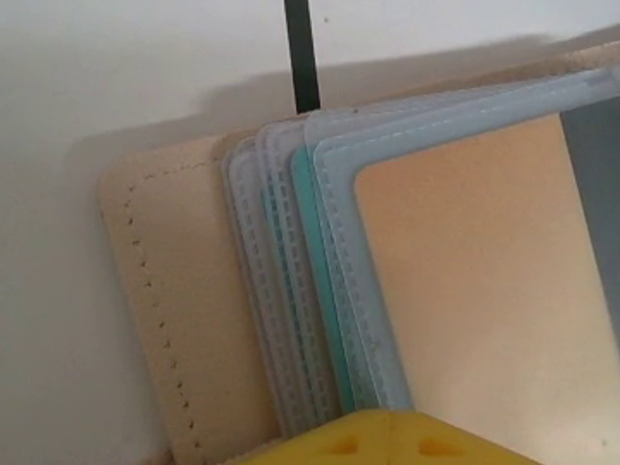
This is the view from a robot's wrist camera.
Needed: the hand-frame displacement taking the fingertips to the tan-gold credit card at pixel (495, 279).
right 0.6 inches, then up 0.6 inches, then forward 0.7 inches
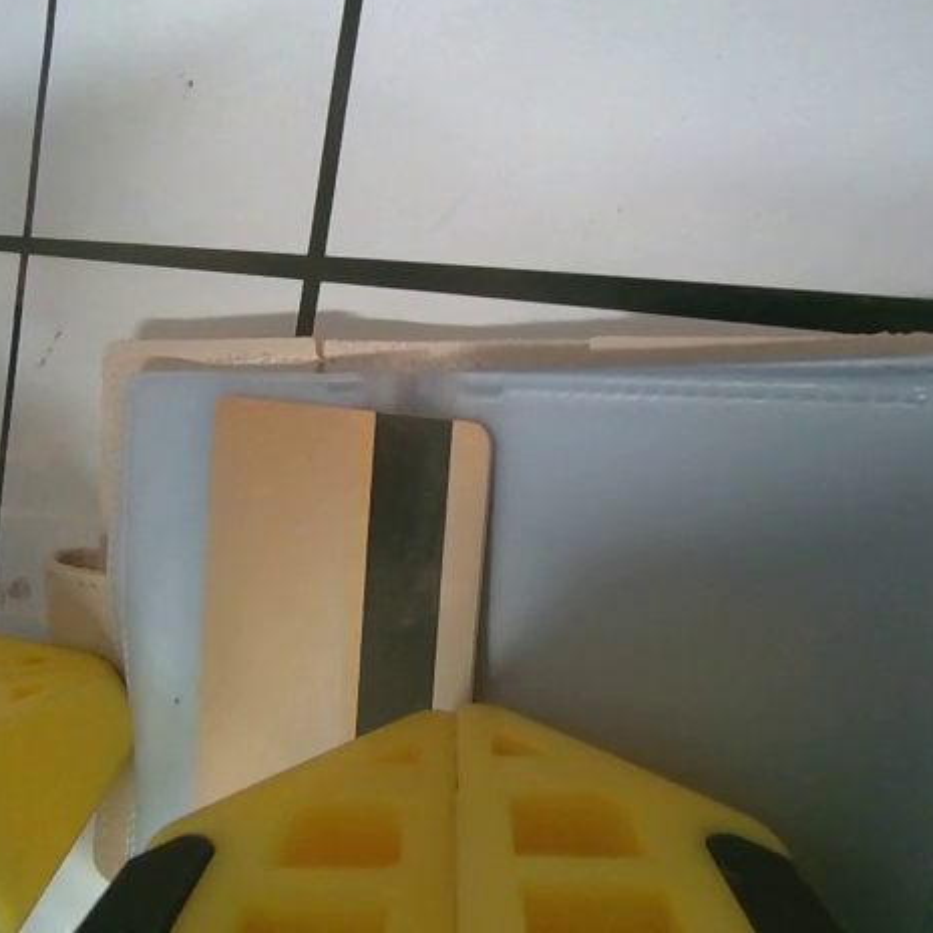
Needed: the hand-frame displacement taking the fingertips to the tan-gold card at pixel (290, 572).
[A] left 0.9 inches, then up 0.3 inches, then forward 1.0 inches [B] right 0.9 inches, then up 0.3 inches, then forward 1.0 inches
[A]
